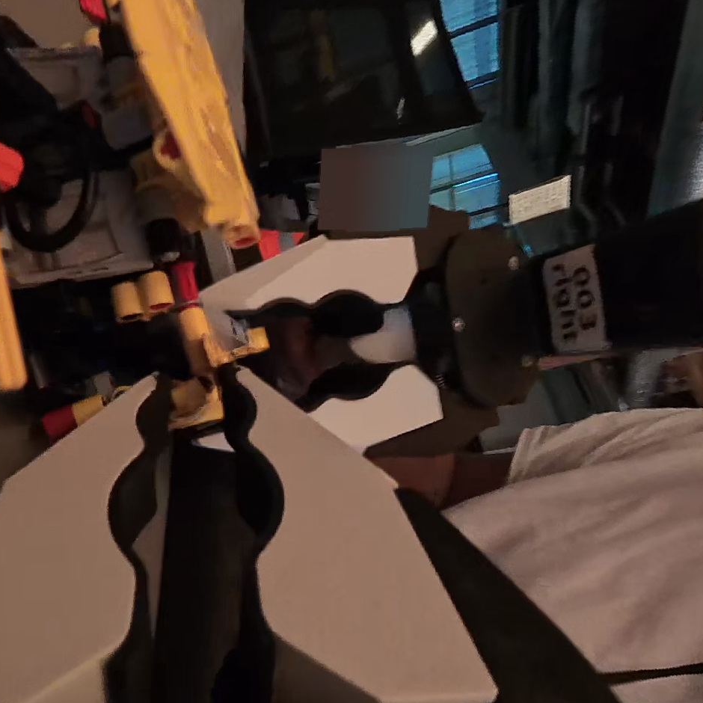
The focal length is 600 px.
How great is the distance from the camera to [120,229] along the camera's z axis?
12.6 cm

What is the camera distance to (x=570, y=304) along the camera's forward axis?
26.5 cm

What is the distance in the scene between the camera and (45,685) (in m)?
0.06

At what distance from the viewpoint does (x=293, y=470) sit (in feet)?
0.32

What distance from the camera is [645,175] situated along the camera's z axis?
18.540 feet

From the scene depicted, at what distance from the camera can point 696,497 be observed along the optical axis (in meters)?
0.39

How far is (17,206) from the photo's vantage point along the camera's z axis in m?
0.11

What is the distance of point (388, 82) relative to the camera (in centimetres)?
126.9

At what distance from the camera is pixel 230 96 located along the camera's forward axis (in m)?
0.56
